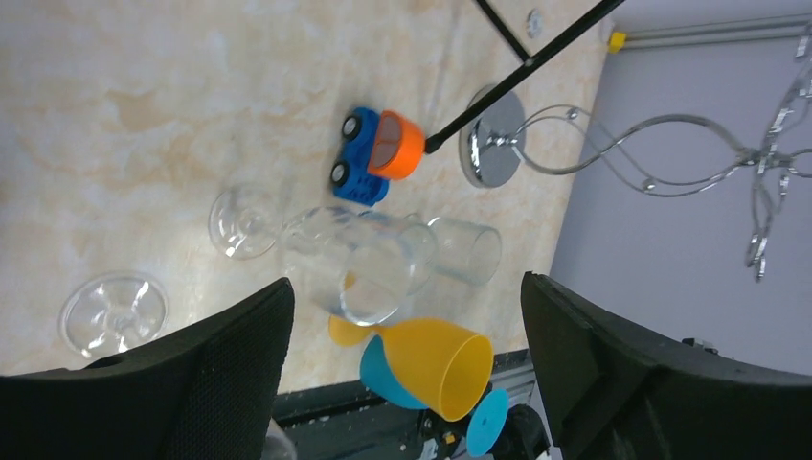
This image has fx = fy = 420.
Q1. Quick check: fingertips to the blue-and-orange toy near x=384, y=139, along the approach axis, how far? (in m) Leave out the unit.
A1. 0.242

Q2. Please estimate the fingertips' distance from the blue toy car near x=359, y=187. (in m) Leave out the unit.
A2. 0.292

Q3. gripper to the blue-and-orange toy near x=384, y=139: go left or go right?
A3. left

